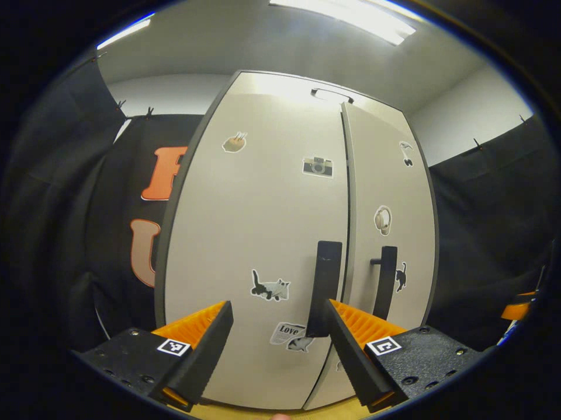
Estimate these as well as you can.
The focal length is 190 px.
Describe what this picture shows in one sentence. A two-jawed gripper with orange inner pads faces a tall pale cabinet with dark handles and various stickers, with black curtains on both sides.
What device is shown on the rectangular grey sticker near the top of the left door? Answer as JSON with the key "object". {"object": "camera"}
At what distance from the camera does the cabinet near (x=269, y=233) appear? ~24.6 centimetres
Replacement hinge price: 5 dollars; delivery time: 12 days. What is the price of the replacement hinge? The replacement hinge costs 5 dollars.
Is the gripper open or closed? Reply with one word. Open
